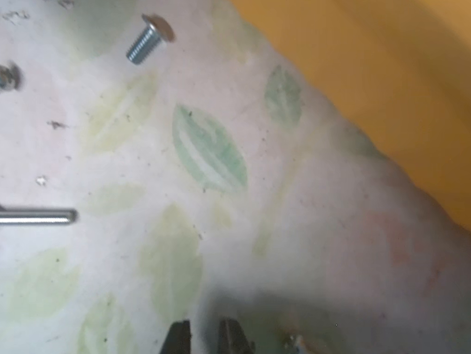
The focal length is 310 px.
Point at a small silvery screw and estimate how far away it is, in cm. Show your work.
Position in the image: (160, 31)
Endpoints: (144, 60), (161, 18)
Size in pixels = sqrt((161 - 144)^2 + (60 - 18)^2) = 45 px
True size: about 1.6 cm
Depth = focal length * true size / size in pixels = 310 * 1.6 / 45 = 11.0 cm
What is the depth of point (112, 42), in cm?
11.8
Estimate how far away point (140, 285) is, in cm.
11.2
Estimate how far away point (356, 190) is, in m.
0.112
